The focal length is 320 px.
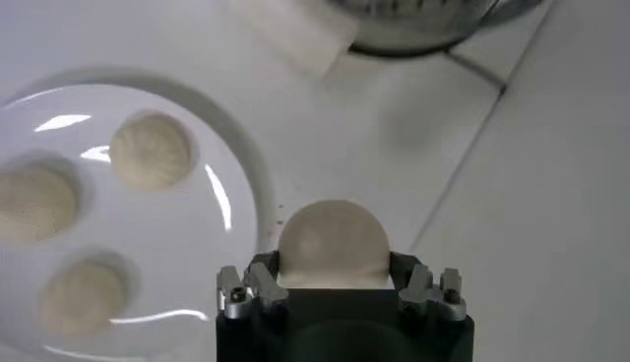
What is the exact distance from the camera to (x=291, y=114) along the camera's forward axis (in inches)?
16.21

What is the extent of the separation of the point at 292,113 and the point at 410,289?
0.299 metres

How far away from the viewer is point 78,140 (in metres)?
0.352

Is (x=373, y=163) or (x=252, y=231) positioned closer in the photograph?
(x=252, y=231)

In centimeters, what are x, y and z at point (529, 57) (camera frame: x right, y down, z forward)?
(31.8, -18.9, 48.3)

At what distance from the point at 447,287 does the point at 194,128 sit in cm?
31.1

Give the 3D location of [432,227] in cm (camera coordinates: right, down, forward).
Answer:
(17.1, 6.8, 48.4)

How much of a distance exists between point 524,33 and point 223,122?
1.506 ft

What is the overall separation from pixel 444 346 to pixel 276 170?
1.042ft

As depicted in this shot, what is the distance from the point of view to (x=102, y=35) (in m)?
0.349

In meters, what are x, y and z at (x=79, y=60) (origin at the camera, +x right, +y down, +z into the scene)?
(-0.261, -0.133, 0.347)

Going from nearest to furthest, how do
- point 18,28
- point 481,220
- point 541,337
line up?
point 18,28
point 481,220
point 541,337

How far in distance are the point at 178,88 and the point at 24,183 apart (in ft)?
0.598

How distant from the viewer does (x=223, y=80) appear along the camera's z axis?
38.6 centimetres

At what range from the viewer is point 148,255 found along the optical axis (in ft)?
1.287

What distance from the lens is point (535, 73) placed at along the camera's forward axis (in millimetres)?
489

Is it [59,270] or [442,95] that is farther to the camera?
[442,95]

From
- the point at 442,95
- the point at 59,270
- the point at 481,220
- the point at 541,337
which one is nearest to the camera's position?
the point at 59,270

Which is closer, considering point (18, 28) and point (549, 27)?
point (18, 28)

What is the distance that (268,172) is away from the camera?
1.363 ft

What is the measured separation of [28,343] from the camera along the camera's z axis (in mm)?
372

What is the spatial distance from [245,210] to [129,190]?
136 mm

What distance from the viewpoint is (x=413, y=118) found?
0.454 metres
